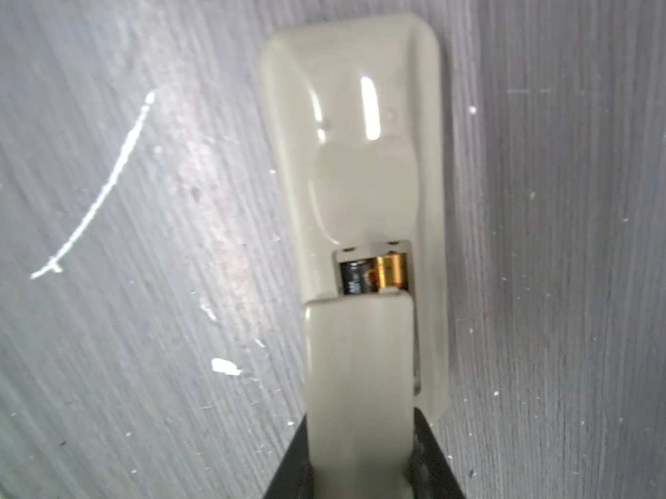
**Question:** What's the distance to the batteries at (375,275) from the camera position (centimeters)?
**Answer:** Around 9.6 centimeters.

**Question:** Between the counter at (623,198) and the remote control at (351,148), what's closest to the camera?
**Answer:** The remote control is in front.

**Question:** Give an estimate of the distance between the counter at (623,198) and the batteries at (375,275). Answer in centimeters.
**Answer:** It's about 9.9 centimeters.

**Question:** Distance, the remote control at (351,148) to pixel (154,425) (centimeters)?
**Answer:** ~14.3 centimeters

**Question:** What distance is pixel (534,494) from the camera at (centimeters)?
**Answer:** Somewhere near 16.7 centimeters.

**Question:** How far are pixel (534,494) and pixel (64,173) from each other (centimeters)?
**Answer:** It comes to 24.9 centimeters.

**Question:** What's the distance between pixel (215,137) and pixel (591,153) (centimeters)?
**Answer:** Estimated: 12.8 centimeters.

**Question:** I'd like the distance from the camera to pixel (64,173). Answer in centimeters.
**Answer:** I'd say 11.3 centimeters.

